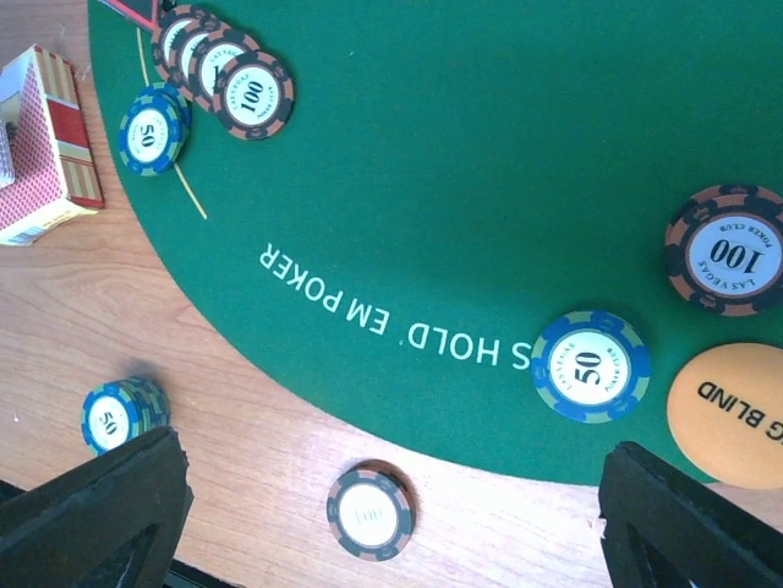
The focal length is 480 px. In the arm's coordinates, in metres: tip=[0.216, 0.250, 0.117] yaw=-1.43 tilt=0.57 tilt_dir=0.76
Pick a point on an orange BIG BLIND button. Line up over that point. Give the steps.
Orange BIG BLIND button: pixel (724, 410)
Going straight down, the gripper lands at: (488, 379)
Error right in the picture ≈ 0.081 m
Error up in the picture ≈ -0.004 m
Picture right, in the arm's axes = (cos(yaw), sin(yaw)) = (cos(-1.43), sin(-1.43)) = (0.140, -0.990)
Picture up, in the arm's axes = (-sin(yaw), cos(yaw)) = (0.990, 0.140)
Move = error right × picture right + error up × picture up = 0.081 × (0.140, -0.990) + (-0.004) × (0.990, 0.140) = (0.007, -0.081) m
Target = tip + move = (0.216, 0.250) + (0.007, -0.081) = (0.223, 0.169) m
Distance to move = √(0.007² + (-0.081)²) = 0.081 m
Lined up already (within 0.02 m)? 0.081 ≥ 0.02, so no
